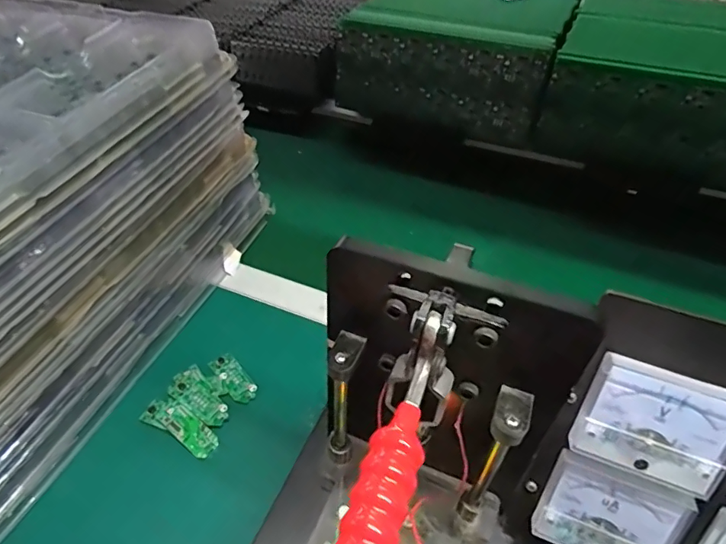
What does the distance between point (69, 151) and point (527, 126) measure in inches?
23.77

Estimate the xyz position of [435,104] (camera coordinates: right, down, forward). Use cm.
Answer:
(10.7, -25.1, 75.7)

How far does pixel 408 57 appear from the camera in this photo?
744 millimetres

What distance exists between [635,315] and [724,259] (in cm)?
56.5

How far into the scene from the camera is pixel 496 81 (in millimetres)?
714

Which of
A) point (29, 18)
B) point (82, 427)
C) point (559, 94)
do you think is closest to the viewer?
point (82, 427)

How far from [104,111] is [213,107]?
12.2 centimetres

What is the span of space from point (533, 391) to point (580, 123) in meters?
0.558

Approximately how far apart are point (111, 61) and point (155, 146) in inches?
5.05

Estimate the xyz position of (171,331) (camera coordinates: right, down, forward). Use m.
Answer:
(-0.195, 0.060, 0.496)

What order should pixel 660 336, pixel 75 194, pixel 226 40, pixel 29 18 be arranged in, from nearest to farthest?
pixel 660 336, pixel 75 194, pixel 29 18, pixel 226 40

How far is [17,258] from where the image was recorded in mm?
317

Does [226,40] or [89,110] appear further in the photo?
[226,40]

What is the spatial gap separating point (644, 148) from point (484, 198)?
0.216 metres

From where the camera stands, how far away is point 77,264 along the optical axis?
14.39 inches

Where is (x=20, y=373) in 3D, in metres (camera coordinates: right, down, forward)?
(-0.250, 0.074, 0.345)

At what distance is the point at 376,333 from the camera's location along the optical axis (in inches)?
10.38

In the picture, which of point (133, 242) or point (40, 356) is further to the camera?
point (133, 242)

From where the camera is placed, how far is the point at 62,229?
0.343 meters

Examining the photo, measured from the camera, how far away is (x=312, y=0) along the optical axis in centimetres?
101.6

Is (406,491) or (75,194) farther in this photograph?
(75,194)

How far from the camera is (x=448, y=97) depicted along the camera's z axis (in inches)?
29.41

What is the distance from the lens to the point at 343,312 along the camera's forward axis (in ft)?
0.870
